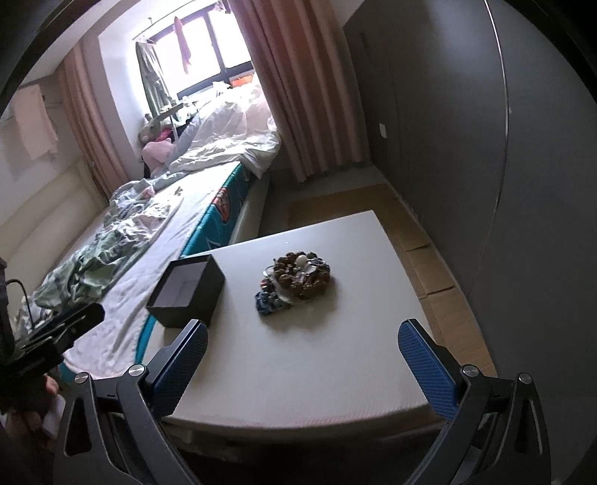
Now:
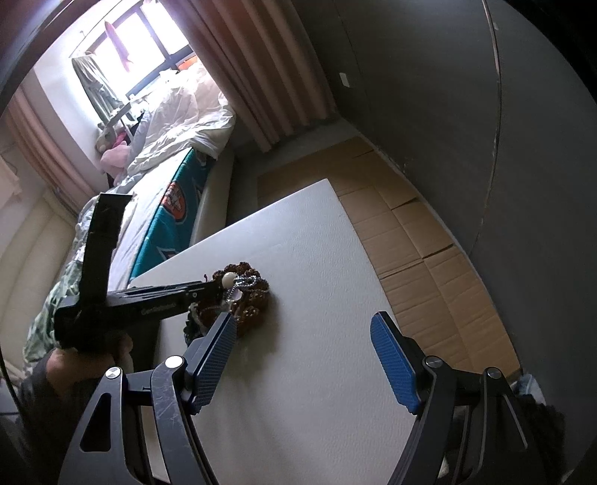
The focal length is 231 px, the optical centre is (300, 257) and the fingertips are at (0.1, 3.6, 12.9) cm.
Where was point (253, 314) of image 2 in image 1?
[323, 284]
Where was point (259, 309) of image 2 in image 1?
[326, 282]
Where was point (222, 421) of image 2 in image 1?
[284, 357]
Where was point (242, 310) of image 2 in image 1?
[312, 281]
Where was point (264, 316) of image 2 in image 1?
[326, 289]
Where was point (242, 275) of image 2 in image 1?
[313, 258]
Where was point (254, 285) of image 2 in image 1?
[323, 266]
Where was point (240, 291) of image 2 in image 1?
[315, 267]
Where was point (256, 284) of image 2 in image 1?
[324, 266]
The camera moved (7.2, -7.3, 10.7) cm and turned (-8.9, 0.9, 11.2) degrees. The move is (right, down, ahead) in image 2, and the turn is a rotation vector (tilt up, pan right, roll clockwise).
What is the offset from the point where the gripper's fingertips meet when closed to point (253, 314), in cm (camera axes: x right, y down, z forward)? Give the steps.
In image 1: (323, 284)
Lens distortion: small
With the camera's turn undone = (323, 284) rotated by (8.9, -0.9, -11.2) degrees = (321, 244)
Shift in y = 244 − 314 = -70 px
Pixels from centre = 244 − 257 = -13 px
Depth = (focal length × move down − pixels from centre × move ahead) / shift = (231 × (-7.3) − (-13) × 10.7) / (-70) = (-1686.3 − (-139.1)) / (-70) = -1547.2 / (-70) = 22.1 cm
Right of the camera ≈ -4.7 cm
Down from the camera ≈ 5.7 cm
Offset = (right, down, depth) − fingertips = (-4.7, 5.7, 22.1) − (0.1, 3.6, 12.9) = (-4.8, 2.1, 9.2) cm
Would closing now pinch that exact spot? no
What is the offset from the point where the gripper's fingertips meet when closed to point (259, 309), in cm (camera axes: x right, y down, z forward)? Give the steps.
In image 1: (326, 282)
Lens distortion: small
With the camera's turn undone = (326, 282) rotated by (8.9, -0.9, -11.2) degrees = (323, 241)
Shift in y = 241 − 309 = -68 px
Pixels from centre = 241 − 257 = -16 px
Depth = (focal length × move down − pixels from centre × move ahead) / shift = (231 × (-7.3) − (-16) × 10.7) / (-68) = (-1686.3 − (-171.2)) / (-68) = -1515.1 / (-68) = 22.3 cm
Right of the camera ≈ -4.2 cm
Down from the camera ≈ 5.2 cm
Offset = (right, down, depth) − fingertips = (-4.2, 5.2, 22.3) − (0.1, 3.6, 12.9) = (-4.3, 1.6, 9.4) cm
Would closing now pinch that exact spot? no
